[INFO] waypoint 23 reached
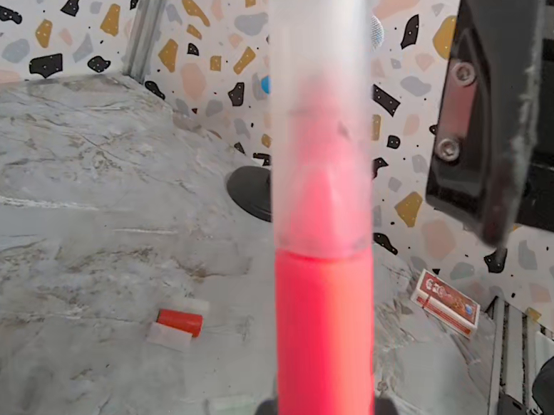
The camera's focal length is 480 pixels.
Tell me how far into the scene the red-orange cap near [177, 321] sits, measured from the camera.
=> approx. 446 mm
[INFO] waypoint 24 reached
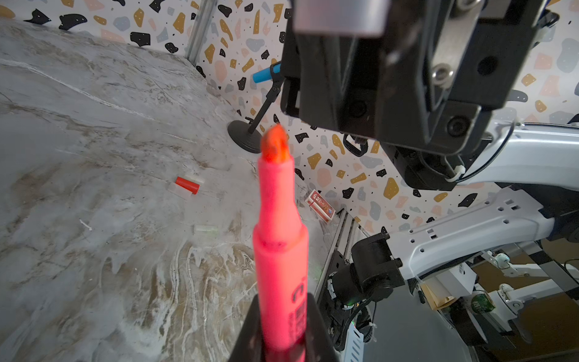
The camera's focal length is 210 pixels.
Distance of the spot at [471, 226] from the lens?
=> approx. 311 mm
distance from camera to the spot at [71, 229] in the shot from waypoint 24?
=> approx. 231 mm
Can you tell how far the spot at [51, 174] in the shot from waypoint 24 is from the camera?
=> approx. 253 mm
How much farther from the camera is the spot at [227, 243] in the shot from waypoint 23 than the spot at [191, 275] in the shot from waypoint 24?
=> 305 mm
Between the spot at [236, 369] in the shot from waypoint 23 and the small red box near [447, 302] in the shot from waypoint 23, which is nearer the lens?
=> the spot at [236, 369] in the shot from waypoint 23
